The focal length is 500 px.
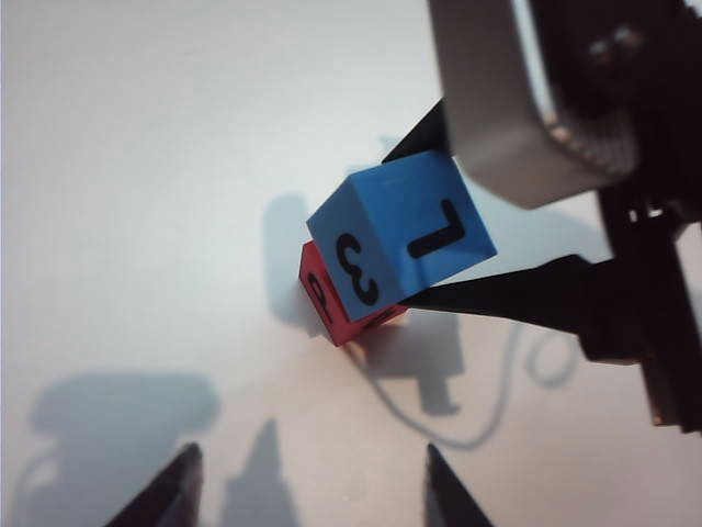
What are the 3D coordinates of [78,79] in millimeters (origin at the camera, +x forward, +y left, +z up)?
(336, 189, 124)

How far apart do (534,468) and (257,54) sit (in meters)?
0.335

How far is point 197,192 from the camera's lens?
12.64 inches

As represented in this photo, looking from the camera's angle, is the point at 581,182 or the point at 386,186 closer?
the point at 581,182

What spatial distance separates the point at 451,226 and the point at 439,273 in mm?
21

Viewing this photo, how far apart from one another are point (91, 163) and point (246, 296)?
0.432 ft

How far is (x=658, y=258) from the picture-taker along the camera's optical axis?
0.149m

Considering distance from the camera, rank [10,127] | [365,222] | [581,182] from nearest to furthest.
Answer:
[581,182] < [365,222] < [10,127]

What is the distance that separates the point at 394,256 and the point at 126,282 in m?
0.184

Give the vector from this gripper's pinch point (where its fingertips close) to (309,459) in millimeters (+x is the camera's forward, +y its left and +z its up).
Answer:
(179, 18, -69)

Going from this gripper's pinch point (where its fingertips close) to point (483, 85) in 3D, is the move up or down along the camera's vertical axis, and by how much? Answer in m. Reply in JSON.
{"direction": "up", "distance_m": 0.073}

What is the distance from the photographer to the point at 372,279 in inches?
7.87

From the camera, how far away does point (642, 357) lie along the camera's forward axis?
0.475ft

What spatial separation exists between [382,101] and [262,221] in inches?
5.24

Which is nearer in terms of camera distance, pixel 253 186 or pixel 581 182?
pixel 581 182

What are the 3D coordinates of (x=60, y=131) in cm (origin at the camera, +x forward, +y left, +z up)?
(32.0, 19.2, 8.6)

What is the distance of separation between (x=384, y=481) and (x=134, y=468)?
132mm

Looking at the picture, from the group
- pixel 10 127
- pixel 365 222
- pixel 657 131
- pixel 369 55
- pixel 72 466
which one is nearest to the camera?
pixel 657 131

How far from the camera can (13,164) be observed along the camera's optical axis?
0.307 meters

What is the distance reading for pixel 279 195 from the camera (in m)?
0.330

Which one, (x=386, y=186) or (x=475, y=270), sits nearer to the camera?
(x=386, y=186)

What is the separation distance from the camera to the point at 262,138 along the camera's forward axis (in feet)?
1.127

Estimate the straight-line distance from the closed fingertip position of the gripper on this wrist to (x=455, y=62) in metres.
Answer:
0.085

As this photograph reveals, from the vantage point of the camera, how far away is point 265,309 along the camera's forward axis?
0.301 meters

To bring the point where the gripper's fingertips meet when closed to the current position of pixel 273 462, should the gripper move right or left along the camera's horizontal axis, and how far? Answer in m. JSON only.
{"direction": "left", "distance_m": 0.038}

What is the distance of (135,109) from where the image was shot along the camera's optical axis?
0.335 meters

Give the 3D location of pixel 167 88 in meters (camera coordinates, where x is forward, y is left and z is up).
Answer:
(0.345, 0.133, 0.122)
